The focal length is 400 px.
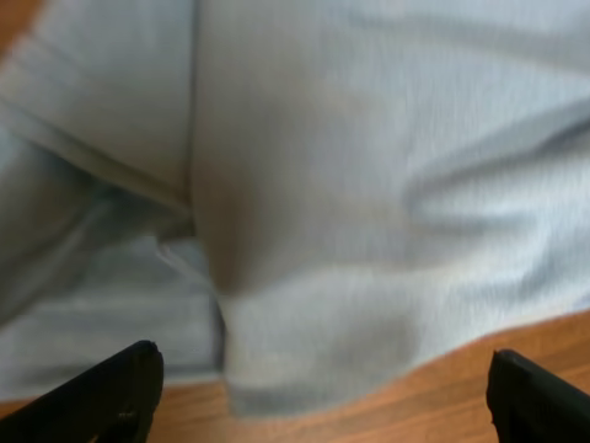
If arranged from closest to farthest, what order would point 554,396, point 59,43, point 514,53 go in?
point 554,396, point 59,43, point 514,53

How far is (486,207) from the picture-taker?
0.150 metres

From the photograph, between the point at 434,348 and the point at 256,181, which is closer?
the point at 256,181

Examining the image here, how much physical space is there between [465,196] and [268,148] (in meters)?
0.076

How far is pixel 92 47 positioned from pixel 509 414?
0.487 feet

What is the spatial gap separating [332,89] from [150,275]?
0.089 metres

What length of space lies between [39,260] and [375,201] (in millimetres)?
111

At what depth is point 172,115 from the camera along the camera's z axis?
0.132m

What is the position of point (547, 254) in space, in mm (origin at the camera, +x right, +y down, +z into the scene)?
(108, 14, 161)

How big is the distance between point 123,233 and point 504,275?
0.146 metres

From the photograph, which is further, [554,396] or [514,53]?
[514,53]

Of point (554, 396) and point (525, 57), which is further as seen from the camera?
point (525, 57)

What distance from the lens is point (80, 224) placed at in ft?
0.428

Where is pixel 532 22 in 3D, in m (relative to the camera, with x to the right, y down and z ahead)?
(0.090, -0.075, 0.143)

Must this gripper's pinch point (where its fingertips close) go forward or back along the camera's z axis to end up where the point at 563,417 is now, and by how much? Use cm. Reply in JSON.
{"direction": "back", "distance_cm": 3.2}

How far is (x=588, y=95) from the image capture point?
0.151m

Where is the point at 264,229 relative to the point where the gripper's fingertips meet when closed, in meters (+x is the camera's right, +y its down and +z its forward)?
(-0.017, -0.031, 0.042)

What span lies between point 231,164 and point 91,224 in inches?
1.89

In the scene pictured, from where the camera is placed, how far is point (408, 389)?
0.551 ft

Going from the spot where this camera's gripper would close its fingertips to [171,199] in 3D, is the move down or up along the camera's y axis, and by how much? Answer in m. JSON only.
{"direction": "up", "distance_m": 0.041}

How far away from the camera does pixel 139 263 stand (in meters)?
0.140

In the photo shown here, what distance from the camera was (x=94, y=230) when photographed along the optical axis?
13.3cm

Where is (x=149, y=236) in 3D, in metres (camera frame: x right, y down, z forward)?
(-0.048, 0.005, 0.137)

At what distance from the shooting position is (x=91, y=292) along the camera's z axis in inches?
5.48

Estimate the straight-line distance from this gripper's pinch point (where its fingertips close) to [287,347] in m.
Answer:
0.057

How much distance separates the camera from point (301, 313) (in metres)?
0.146

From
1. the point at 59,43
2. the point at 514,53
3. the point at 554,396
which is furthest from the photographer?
the point at 514,53
